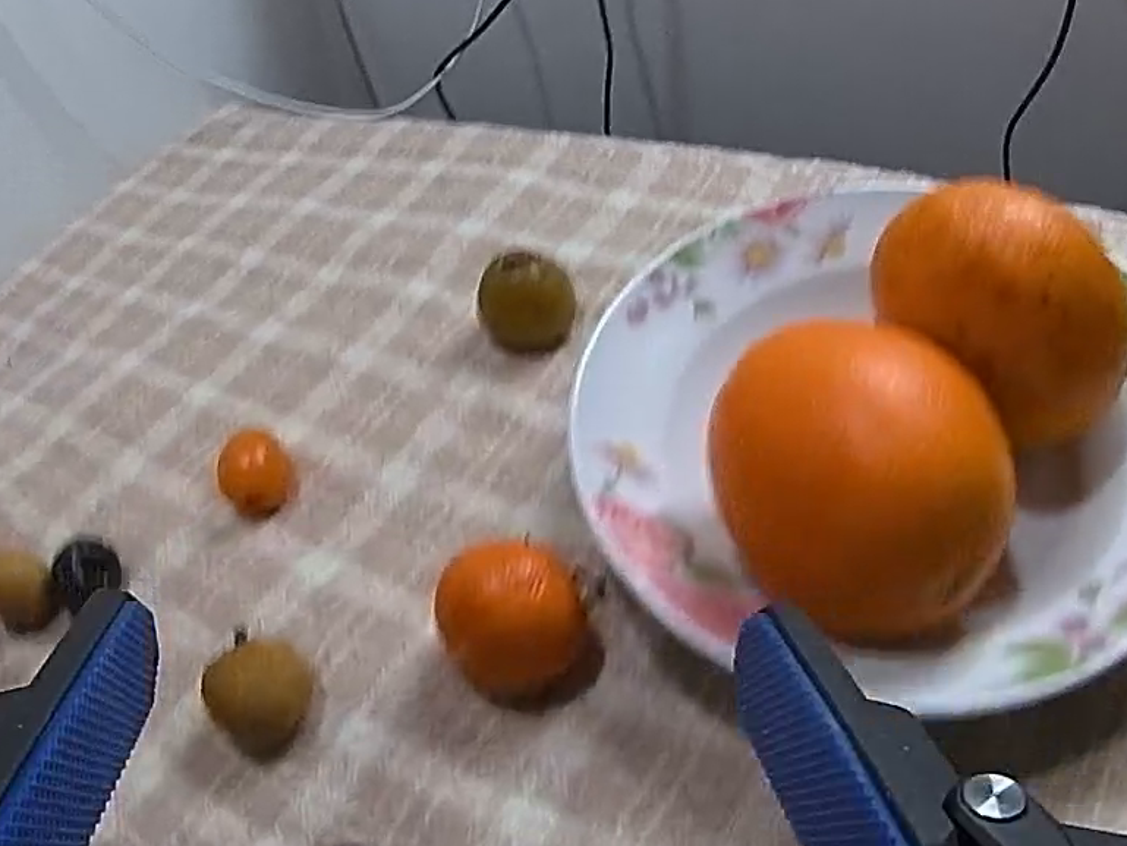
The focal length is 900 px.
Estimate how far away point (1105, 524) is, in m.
0.174
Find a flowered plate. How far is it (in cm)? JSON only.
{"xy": [622, 384], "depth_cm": 24.3}
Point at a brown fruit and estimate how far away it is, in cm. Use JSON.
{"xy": [257, 694], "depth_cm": 20.5}
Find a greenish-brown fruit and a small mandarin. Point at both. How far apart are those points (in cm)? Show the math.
Greenish-brown fruit: at (523, 301), depth: about 29.2 cm
Small mandarin: at (257, 468), depth: about 27.5 cm
Difference across the image: about 9.9 cm
Depth difference = 29.2 - 27.5 = 1.7 cm
Total distance = sqrt(difference across the image^2 + depth difference^2) = sqrt(9.9^2 + 1.7^2) = 10.0 cm
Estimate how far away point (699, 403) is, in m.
0.247
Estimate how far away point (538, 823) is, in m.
0.182
